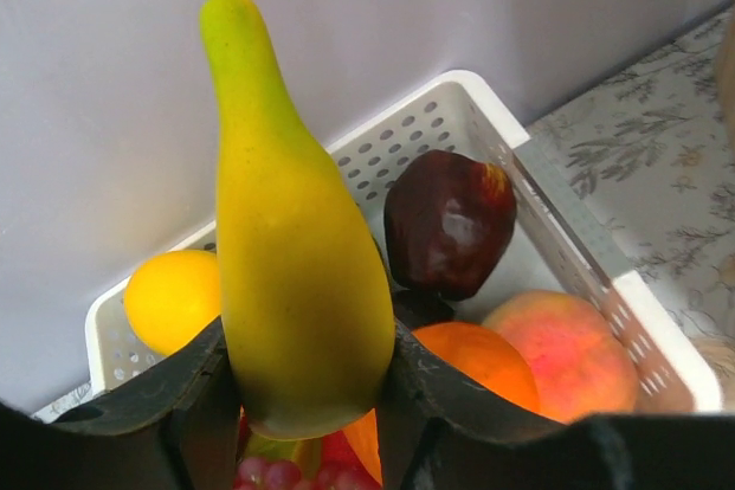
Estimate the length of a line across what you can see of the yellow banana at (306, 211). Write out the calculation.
True span ≈ 2.5 cm
Opposite edges: (215, 219), (358, 207)
Span in pixels = √((358 − 215)² + (219 − 207)²) = 144 px
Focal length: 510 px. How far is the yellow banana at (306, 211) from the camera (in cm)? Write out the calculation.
Distance from the camera = focal length × true span / span in pixels = 510 × 2.5 / 144 = 8.9 cm
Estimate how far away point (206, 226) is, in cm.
32.3
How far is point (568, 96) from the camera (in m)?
0.342
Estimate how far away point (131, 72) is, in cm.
21.7
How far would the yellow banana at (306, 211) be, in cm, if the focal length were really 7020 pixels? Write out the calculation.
Distance from the camera = focal length × true span / span in pixels = 7020 × 2.5 / 144 = 121.9 cm
